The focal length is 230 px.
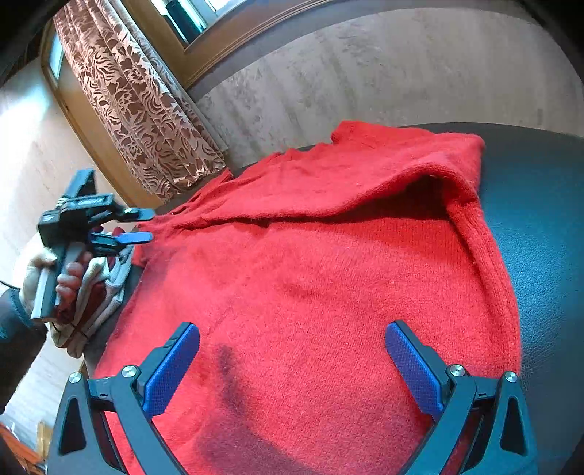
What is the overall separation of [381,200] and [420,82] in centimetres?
44.2

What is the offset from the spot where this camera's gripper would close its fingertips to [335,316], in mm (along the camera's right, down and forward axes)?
(24, 0, 0)

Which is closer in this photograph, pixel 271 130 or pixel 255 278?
pixel 255 278

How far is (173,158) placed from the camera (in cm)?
64.6

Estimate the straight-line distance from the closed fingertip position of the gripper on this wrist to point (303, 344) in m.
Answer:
0.02

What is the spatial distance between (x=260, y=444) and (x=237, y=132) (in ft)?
2.54

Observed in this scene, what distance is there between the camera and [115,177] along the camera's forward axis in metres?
1.22

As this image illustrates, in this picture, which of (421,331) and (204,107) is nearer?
(421,331)

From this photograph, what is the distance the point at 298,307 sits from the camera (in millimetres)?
143

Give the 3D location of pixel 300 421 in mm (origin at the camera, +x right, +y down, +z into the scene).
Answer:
(3, 85, 92)

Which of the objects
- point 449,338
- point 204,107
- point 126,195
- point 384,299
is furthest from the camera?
point 126,195

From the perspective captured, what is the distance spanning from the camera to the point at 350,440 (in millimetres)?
77

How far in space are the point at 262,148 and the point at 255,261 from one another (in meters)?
0.60

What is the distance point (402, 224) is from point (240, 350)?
143 mm

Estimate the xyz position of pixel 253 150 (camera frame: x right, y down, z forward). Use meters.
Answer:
(-0.136, -0.350, 0.697)

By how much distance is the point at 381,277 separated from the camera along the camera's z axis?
13.2cm

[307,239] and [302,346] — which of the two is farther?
[307,239]

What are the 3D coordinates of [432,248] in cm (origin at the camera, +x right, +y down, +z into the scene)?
(9.1, -0.4, 12.9)

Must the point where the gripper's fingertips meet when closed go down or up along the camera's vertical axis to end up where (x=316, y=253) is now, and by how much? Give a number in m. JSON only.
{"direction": "up", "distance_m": 0.038}

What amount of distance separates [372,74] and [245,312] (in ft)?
1.82

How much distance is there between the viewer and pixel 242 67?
45.7 centimetres

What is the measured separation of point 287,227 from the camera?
0.20 metres

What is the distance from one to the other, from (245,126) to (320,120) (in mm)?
250

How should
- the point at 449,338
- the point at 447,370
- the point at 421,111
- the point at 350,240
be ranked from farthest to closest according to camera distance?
1. the point at 421,111
2. the point at 350,240
3. the point at 449,338
4. the point at 447,370

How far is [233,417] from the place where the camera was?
10.2 cm

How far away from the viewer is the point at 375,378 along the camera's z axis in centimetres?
9.6

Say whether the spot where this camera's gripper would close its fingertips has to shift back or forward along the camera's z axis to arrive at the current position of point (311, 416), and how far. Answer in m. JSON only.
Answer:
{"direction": "back", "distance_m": 0.037}
